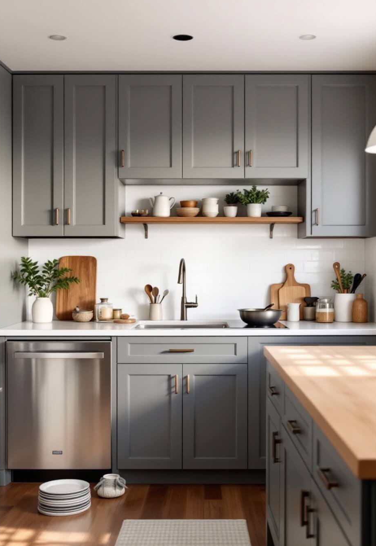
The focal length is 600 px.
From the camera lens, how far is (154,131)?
3935mm

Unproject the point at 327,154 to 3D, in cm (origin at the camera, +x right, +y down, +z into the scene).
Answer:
(93, -79, 396)

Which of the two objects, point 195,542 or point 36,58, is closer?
point 195,542

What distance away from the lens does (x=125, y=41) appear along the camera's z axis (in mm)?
3414

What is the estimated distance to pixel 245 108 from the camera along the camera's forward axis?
12.9 feet

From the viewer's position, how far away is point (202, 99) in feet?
12.9

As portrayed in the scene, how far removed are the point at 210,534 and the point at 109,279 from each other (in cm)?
196

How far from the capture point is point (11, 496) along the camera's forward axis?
351 centimetres

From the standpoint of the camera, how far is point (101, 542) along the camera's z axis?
2.89 meters

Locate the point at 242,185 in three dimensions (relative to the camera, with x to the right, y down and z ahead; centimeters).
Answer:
(39, -63, 427)

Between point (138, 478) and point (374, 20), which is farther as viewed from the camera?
point (138, 478)

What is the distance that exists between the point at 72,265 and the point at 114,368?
3.16ft

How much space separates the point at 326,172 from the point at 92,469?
2420mm

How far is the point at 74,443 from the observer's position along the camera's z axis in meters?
3.63

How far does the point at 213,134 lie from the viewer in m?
3.94

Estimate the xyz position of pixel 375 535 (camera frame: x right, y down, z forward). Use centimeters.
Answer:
(38, 53, 122)

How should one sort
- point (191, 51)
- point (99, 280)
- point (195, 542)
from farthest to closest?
point (99, 280) > point (191, 51) > point (195, 542)

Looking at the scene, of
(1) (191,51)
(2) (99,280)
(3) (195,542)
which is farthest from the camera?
(2) (99,280)

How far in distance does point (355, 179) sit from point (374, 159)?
0.18 metres

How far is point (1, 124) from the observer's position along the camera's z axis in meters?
3.74

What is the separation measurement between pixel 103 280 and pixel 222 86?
158 cm

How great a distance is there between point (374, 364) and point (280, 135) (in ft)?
6.83

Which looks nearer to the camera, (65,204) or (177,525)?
(177,525)
